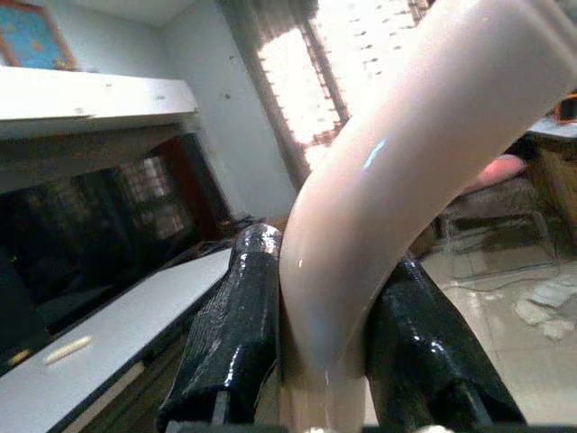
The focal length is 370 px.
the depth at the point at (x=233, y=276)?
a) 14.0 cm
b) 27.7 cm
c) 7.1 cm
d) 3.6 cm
c
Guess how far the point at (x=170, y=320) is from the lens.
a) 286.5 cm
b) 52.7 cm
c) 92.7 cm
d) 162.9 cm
c
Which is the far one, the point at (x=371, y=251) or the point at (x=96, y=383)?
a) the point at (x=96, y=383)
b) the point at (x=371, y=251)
a
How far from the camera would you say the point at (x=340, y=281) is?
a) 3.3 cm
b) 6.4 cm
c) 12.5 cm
b
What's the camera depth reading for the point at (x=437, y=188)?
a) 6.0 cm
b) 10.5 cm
a
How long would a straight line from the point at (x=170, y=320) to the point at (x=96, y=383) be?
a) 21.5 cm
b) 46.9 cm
a
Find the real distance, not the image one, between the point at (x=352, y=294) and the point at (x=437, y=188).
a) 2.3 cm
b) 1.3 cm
a
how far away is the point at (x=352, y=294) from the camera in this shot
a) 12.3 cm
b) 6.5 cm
b
